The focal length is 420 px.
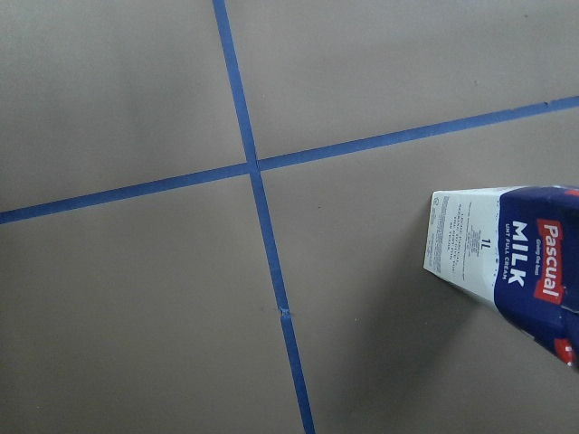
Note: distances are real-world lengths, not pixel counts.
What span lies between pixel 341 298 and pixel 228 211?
12.8cm

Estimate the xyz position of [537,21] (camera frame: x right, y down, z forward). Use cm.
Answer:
(21.5, -17.3, 36.3)

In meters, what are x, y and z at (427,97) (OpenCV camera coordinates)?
(0.120, -0.106, 0.366)

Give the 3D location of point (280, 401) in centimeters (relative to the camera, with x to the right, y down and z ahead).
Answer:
(-0.8, 16.7, 38.5)

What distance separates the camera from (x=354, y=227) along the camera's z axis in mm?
374

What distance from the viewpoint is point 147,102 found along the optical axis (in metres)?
0.357

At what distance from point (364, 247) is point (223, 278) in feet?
0.422

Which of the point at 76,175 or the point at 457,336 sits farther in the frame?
the point at 457,336

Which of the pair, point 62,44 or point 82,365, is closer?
point 62,44

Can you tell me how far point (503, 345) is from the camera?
389mm

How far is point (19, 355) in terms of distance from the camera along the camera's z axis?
0.373 metres

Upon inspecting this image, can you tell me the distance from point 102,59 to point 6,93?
86 mm

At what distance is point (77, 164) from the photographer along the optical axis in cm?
36.0

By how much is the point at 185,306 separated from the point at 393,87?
265 mm

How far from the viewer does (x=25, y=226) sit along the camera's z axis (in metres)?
0.363

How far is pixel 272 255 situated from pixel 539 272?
0.208m

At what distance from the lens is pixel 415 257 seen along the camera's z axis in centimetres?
37.9

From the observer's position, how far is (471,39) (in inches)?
14.29

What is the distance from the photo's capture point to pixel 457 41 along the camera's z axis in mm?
363

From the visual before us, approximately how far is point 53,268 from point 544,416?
1.543 feet

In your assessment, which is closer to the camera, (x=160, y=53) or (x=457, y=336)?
(x=160, y=53)
